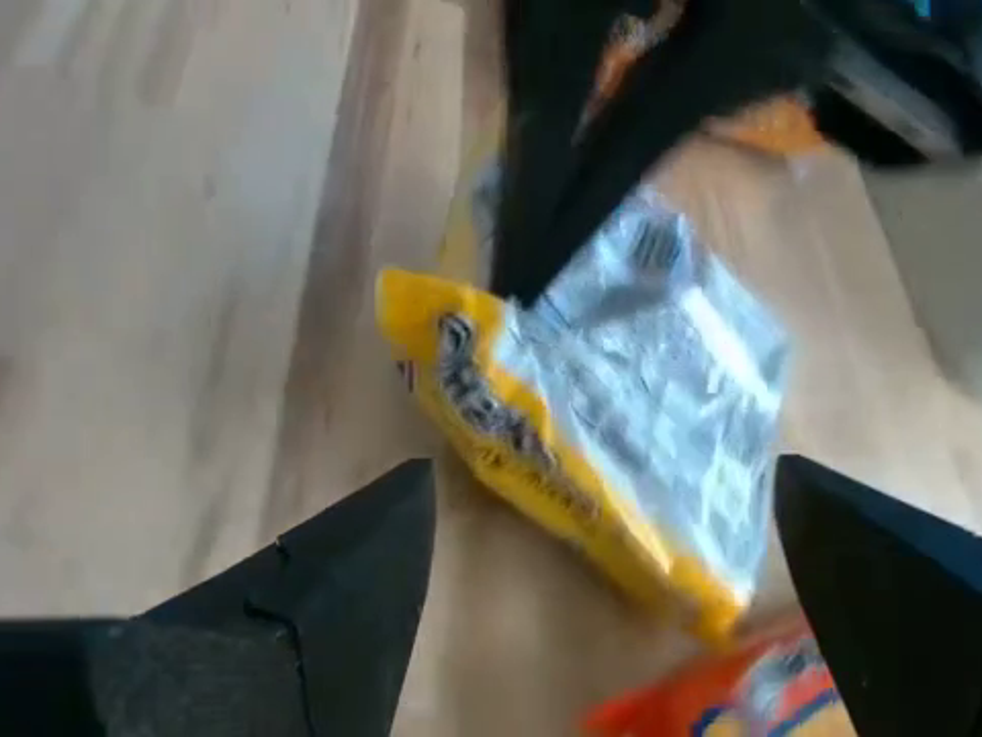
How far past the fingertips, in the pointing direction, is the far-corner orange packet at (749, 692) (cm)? ~2.1 centimeters
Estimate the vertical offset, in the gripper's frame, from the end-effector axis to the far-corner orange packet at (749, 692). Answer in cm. down by 6.7 centimeters
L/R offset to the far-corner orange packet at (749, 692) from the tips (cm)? right by 3.5 centimeters
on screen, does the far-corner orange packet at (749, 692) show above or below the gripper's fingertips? below
